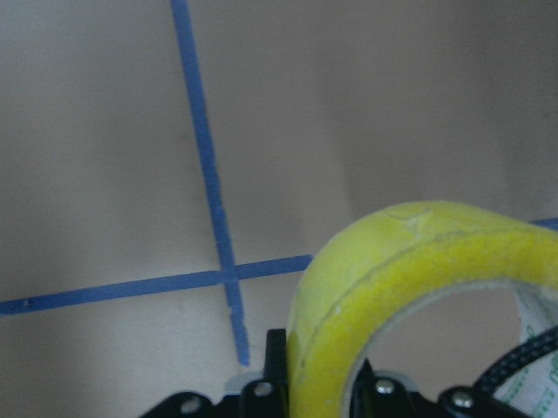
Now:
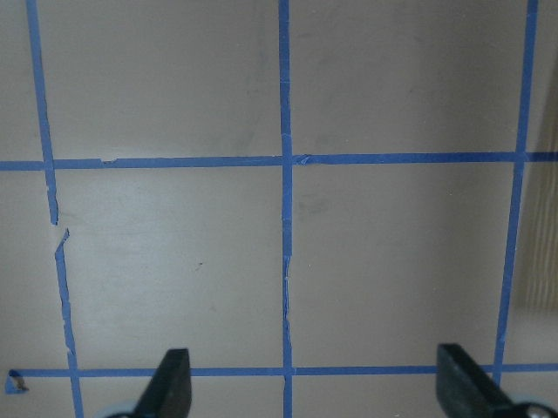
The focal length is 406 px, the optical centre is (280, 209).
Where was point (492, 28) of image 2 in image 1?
out of view
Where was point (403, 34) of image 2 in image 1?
out of view
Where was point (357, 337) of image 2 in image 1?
out of view
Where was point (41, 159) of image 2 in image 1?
[216, 269]
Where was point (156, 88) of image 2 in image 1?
[392, 131]
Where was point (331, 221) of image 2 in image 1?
out of view
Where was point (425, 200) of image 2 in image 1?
out of view
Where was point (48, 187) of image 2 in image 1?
[227, 308]
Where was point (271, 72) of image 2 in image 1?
out of view
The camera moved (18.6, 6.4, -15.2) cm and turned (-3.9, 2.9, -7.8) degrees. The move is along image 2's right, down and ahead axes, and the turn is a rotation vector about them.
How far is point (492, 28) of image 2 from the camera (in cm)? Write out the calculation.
Same point in image 1: out of view, so can't triangulate
Depth by eye ≈ 38.8 cm
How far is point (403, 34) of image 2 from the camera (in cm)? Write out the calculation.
Same point in image 1: out of view, so can't triangulate
Depth by eye ≈ 39.0 cm
